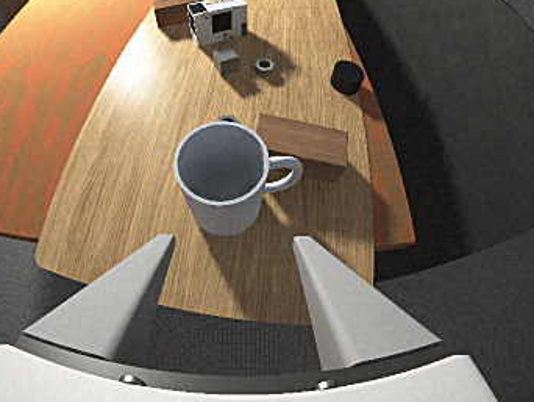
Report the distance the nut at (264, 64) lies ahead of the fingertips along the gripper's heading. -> 12.9 in
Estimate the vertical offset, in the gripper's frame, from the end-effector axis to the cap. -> 3.0 in up
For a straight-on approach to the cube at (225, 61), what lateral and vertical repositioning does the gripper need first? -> 0.6 in left / 3.6 in up
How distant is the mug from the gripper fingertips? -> 8.0 in
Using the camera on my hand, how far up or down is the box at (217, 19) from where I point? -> 6.4 in up
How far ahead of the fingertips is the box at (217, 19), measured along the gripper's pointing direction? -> 13.6 in
